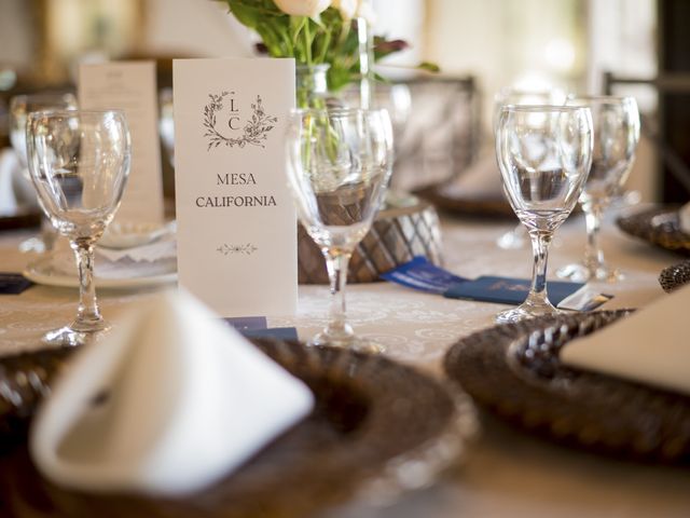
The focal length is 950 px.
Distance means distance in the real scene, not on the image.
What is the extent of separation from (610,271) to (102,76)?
857 millimetres

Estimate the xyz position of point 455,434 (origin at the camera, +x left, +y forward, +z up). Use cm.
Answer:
(-7, 58, -11)

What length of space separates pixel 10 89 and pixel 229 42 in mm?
2598

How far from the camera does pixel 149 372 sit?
587 mm

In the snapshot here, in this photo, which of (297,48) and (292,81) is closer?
(292,81)

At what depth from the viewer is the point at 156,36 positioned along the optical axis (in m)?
8.97

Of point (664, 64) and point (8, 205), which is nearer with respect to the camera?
point (8, 205)

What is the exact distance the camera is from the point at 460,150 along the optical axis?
436cm

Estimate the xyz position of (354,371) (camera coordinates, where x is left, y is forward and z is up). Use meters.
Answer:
(-0.01, 0.73, -0.09)

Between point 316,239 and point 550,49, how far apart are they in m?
6.79

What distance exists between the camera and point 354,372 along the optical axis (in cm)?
73

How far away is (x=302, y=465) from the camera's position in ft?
1.89

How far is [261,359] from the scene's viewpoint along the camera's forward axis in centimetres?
65

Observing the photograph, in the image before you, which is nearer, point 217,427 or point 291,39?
point 217,427

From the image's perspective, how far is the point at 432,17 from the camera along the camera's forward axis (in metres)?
8.84

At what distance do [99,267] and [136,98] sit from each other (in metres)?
0.38

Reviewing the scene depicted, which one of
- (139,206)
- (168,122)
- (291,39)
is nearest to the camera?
(291,39)

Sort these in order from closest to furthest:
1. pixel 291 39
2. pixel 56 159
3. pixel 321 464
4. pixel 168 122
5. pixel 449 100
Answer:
pixel 321 464 < pixel 56 159 < pixel 291 39 < pixel 168 122 < pixel 449 100

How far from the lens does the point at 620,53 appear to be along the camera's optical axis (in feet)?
21.1

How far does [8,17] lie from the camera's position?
27.7 feet

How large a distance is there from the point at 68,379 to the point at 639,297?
831 mm

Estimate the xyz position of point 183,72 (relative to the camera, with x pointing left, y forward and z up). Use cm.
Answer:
(18, 109, 21)

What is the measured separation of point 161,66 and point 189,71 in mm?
5928
